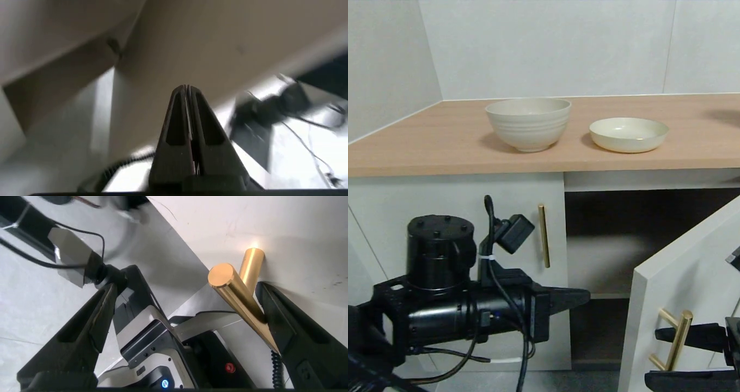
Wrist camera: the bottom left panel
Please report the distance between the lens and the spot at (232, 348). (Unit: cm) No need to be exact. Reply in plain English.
Looking through the camera, the spot at (232, 348) is about 68 cm away.
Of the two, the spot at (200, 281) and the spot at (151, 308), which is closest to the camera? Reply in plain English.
From the camera's viewpoint, the closer of the spot at (200, 281) and the spot at (151, 308) is the spot at (151, 308).
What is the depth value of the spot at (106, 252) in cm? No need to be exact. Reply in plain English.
From where the picture was taken, the spot at (106, 252) is about 67 cm away.
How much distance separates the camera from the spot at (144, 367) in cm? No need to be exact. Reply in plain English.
Along the camera's viewing axis, the spot at (144, 367) is 51 cm out.
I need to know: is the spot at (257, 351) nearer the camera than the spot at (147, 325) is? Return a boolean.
False
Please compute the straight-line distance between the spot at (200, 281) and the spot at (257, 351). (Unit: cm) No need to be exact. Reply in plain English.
A straight line from the spot at (200, 281) to the spot at (257, 351) would be 43 cm long.
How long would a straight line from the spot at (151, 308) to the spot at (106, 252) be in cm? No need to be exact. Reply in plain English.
In the real scene, the spot at (151, 308) and the spot at (106, 252) are separated by 31 cm, point to point.
